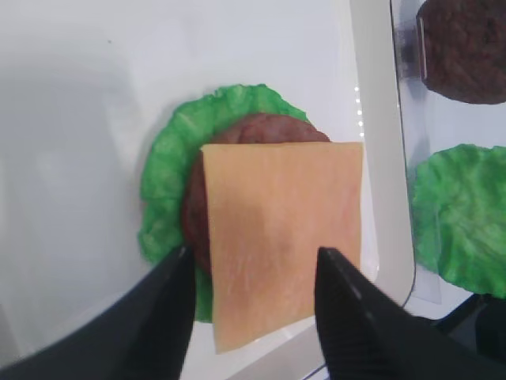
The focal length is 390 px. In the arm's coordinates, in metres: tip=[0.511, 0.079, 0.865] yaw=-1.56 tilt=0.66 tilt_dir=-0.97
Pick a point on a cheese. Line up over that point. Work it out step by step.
Cheese: pixel (283, 201)
Where the gripper would land: (184, 234)
Error right in the image ≈ 0.035 m
Error up in the image ≈ 0.015 m
Image right, in the arm's axes = (cos(yaw), sin(yaw)) = (cos(-1.56), sin(-1.56)) = (0.011, -1.000)
Image up, in the arm's axes = (-sin(yaw), cos(yaw)) = (1.000, 0.011)
Move = error right × image right + error up × image up = 0.035 × (0.011, -1.000) + 0.015 × (1.000, 0.011) = (0.015, -0.035) m
Goal = tip + move = (0.511, 0.079) + (0.015, -0.035) = (0.526, 0.044) m
Length of the move = √(0.015² + (-0.035)²) = 0.038 m
Lined up before moving (within 0.02 m)? 0.038 ≥ 0.02, so no
